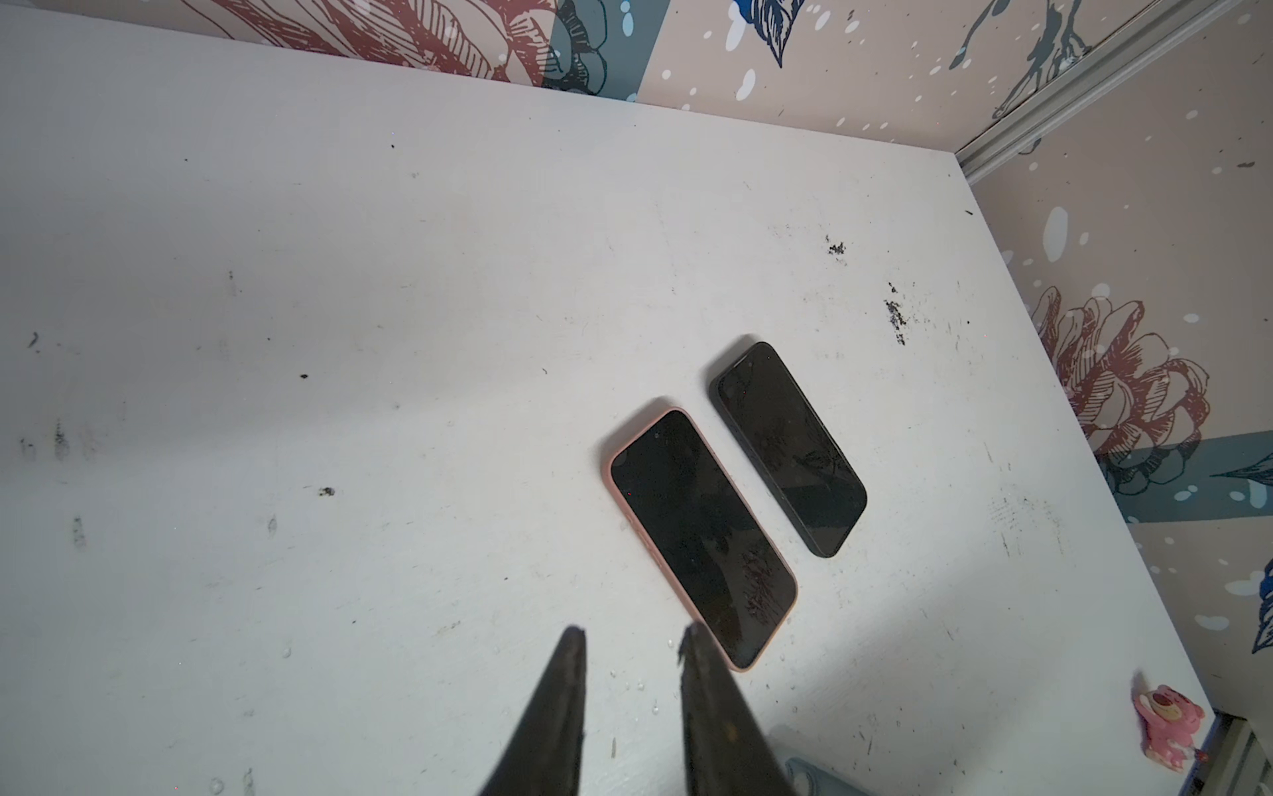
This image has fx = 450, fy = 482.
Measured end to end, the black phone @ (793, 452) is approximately 150mm.
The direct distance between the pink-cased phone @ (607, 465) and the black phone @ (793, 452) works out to 151mm.
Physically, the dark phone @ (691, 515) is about 146mm in length.
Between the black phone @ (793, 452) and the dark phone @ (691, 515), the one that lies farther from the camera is the black phone.
